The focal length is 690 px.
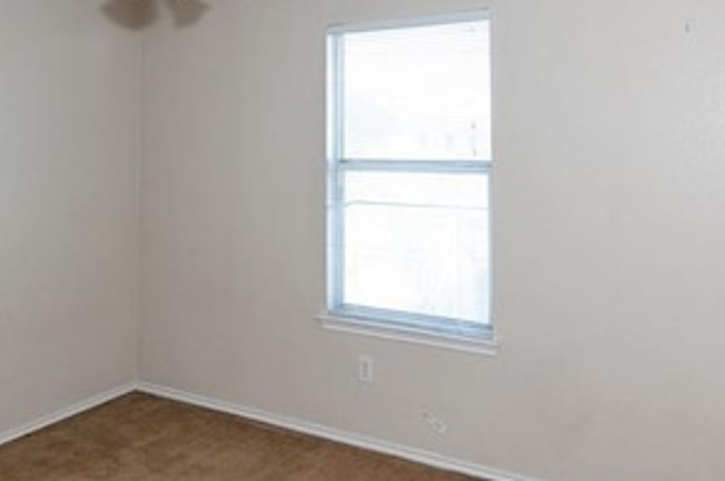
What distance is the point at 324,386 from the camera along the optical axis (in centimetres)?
355

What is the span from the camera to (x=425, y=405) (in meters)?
3.31

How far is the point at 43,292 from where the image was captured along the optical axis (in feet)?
11.4

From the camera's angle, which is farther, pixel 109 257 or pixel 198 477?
pixel 109 257

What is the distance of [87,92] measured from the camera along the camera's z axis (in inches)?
142

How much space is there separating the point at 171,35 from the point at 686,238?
9.17ft

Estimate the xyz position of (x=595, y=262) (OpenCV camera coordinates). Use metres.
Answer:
(0.92, 0.08, 2.92)

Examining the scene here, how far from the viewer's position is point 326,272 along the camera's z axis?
11.5ft

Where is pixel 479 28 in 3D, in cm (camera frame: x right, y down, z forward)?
(51, -96, 312)

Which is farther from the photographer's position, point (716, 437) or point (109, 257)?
point (109, 257)

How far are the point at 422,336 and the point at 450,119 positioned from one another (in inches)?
39.9

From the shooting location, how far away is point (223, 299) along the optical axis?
379cm

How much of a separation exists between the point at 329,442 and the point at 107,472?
106 cm

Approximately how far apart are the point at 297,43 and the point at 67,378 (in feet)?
7.17

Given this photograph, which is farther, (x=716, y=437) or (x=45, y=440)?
(x=45, y=440)

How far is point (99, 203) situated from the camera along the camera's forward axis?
148 inches

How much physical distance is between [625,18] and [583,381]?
146 centimetres

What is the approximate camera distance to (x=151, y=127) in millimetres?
3930

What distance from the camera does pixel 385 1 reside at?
128 inches

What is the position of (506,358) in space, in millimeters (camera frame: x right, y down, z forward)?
(605, 504, 3113)

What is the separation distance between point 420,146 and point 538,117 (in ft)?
1.90
